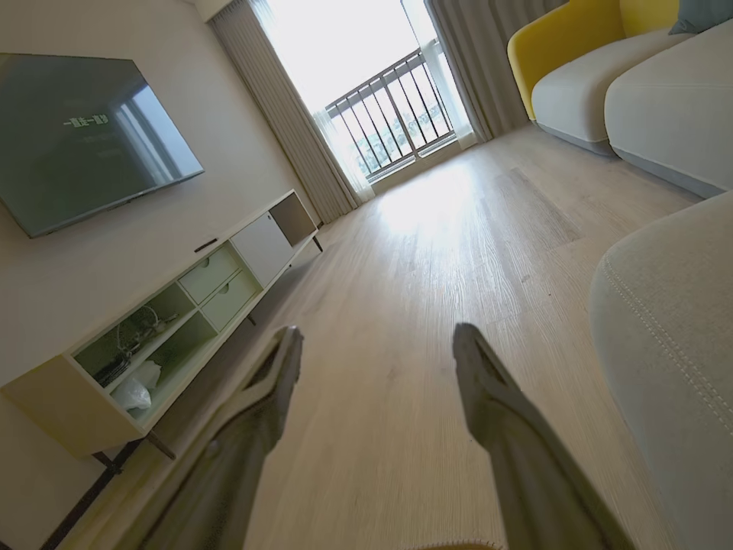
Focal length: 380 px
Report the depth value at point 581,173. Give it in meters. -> 1.549 m.
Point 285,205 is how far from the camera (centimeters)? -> 247.1 cm.
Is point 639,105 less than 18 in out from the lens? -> Nope.
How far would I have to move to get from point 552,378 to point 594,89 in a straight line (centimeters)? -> 120.9 cm.
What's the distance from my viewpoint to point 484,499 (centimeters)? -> 62.6 cm.
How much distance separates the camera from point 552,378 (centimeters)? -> 76.8 cm.
